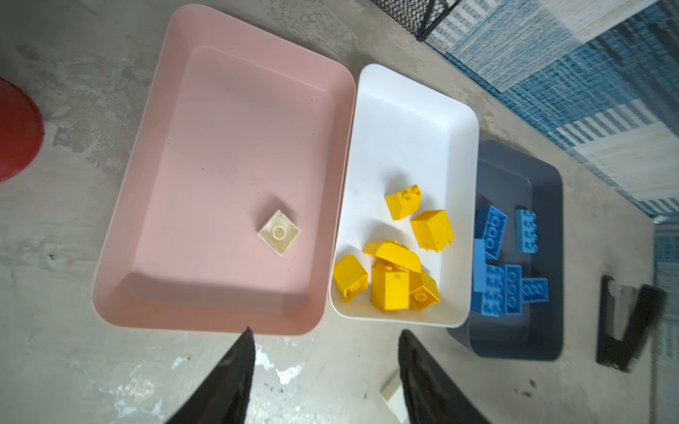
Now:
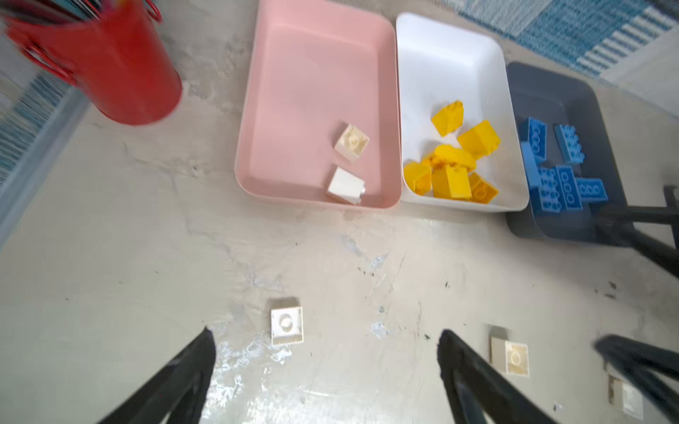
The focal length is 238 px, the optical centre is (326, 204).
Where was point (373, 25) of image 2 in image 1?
[331, 71]
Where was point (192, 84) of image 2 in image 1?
[61, 127]
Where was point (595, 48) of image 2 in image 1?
[576, 122]
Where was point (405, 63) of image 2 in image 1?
[368, 119]
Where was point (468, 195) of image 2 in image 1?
[404, 306]
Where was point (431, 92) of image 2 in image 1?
[392, 160]
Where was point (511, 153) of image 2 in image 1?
[463, 251]
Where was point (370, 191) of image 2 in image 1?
[295, 288]
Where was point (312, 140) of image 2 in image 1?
[230, 220]
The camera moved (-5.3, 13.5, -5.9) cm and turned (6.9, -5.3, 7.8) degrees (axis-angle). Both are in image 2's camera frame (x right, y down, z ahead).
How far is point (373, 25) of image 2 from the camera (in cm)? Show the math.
In image 1: (331, 71)
Lens distortion: small, but non-square pixels can throw off triangulation
Depth ≈ 34.4 cm
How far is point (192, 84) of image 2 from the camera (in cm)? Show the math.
In image 1: (61, 127)
Lens distortion: small, but non-square pixels can throw off triangulation
Depth ≈ 29.5 cm
